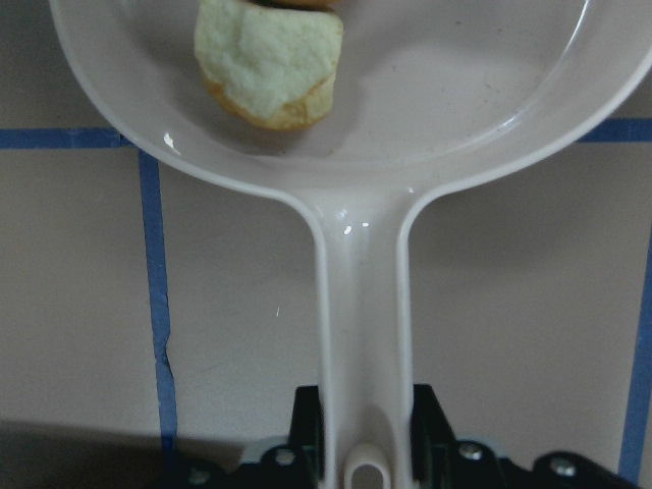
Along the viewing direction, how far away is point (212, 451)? Roughly 10.2 inches from the viewpoint.
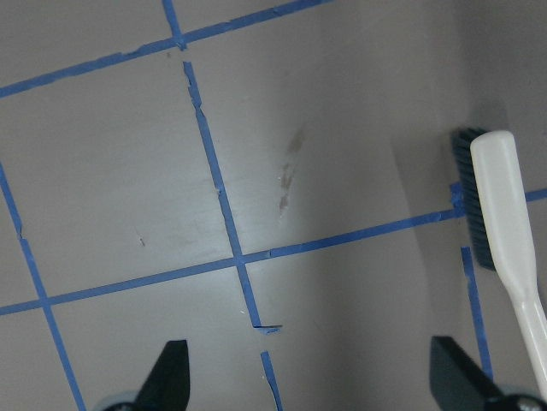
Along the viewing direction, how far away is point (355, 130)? Roughly 16.1 inches from the viewpoint.
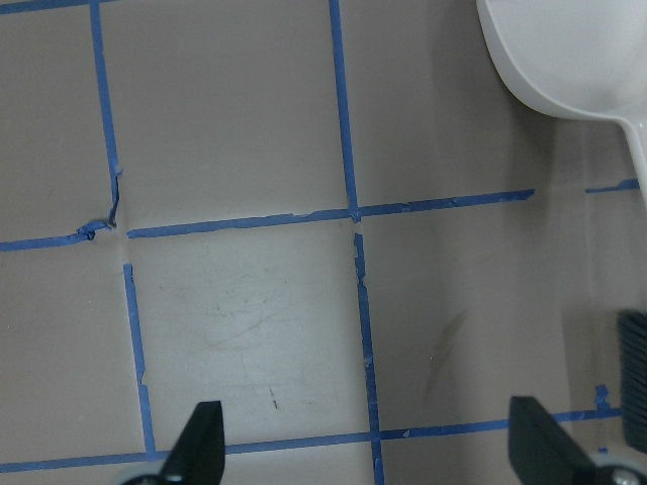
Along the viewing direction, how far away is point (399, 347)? Roughly 19.3 inches from the viewpoint.
